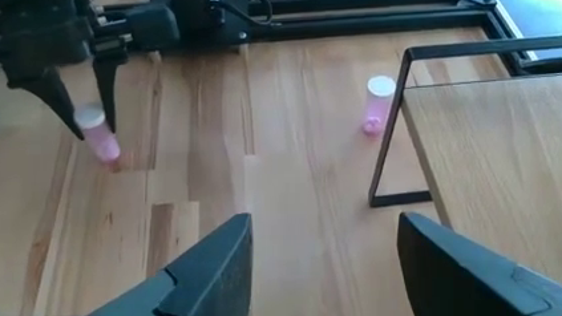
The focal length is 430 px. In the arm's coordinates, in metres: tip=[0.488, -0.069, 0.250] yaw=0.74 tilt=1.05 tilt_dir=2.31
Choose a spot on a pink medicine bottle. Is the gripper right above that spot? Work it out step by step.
Pink medicine bottle: pixel (102, 144)
Going straight down, the gripper lands: below the picture
Error right in the picture ≈ -0.190 m
Error up in the picture ≈ 0.212 m
Picture right, in the arm's axes = (cos(yaw), sin(yaw)) = (cos(0.74), sin(0.74)) = (0.738, 0.674)
Picture up, in the arm's axes = (-sin(yaw), cos(yaw)) = (-0.674, 0.738)
Move = error right × picture right + error up × picture up = -0.190 × (0.738, 0.674) + 0.212 × (-0.674, 0.738) = (-0.283, 0.028) m
New position = tip + move = (0.488, -0.069) + (-0.283, 0.028) = (0.205, -0.041) m
Length of the move = √((-0.283)² + 0.028²) = 0.284 m
Lined up (within 0.02 m)? 0.284 ≥ 0.02, so no
